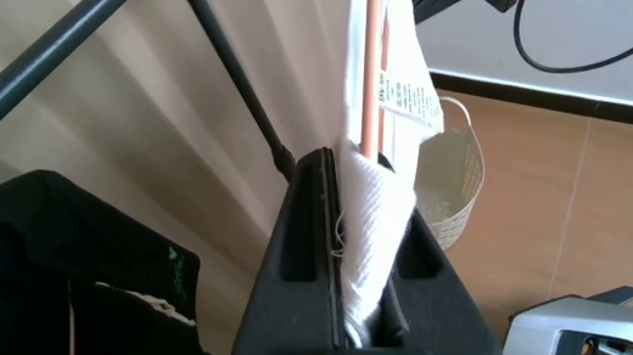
Point 553,315 or point 460,86: which one is farther away from the camera?

point 460,86

What's the z-distance of point 548,124 from the camera in m? Leave out the unit.

1.456

I'm wondering how far point 68,313 is from point 559,88. In m, please. Leave out the unit.

1.568

Distance of point 559,88 from camera < 0.59 m? Yes or no?

no

Point 460,86 from point 548,124, distance in m? Leave out the unit.

0.350

Give me the depth of point 608,315. In m, please. Leave out the unit.

0.913

What distance separates point 68,313 from the camera in m? Leave out the unit.

0.403

Checking: how far is point 71,347 from my camera right now in m? Leave out the unit.

0.399

